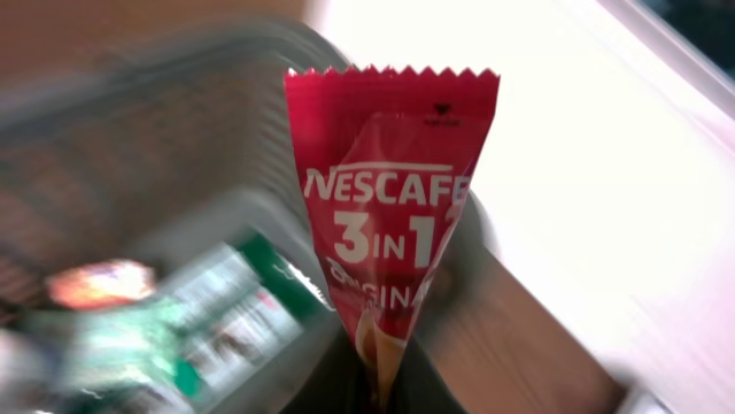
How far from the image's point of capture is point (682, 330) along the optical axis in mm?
500

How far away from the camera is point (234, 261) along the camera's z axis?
463 mm

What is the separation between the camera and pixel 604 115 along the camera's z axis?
0.423m

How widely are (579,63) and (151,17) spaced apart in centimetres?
65.5

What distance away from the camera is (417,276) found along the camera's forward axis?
0.239ft

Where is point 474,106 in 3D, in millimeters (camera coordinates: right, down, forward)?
(20, -19, 71)

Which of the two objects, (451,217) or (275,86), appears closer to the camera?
(451,217)

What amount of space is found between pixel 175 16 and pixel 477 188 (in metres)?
0.589

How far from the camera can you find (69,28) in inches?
22.04

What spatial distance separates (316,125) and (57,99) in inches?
11.46

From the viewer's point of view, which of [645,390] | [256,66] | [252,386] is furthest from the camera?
[645,390]

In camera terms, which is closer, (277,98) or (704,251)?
(277,98)

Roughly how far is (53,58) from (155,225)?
1.081 feet

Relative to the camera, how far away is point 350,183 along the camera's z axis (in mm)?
74

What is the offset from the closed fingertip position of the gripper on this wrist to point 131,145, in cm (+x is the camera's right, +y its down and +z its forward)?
(-20.6, -8.7, 22.6)

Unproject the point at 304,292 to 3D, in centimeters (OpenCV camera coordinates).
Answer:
(-8.3, 10.8, 47.3)

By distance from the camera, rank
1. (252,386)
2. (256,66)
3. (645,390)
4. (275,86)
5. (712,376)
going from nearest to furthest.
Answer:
(256,66)
(275,86)
(252,386)
(712,376)
(645,390)

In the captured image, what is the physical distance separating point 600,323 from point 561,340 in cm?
7.0

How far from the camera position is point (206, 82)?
334 mm

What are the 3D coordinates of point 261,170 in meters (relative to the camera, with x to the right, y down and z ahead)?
(-0.141, -0.047, 0.481)

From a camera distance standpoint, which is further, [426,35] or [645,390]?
[645,390]

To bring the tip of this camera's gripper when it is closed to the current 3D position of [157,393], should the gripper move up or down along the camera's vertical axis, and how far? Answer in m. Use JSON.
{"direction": "down", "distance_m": 0.153}

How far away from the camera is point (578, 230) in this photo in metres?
0.521

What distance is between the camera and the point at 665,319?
19.96 inches

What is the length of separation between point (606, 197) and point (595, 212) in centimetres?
2.7

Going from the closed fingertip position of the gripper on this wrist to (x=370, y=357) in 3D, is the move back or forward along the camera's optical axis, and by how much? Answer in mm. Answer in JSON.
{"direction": "back", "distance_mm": 23}

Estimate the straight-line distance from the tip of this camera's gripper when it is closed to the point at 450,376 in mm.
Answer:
498
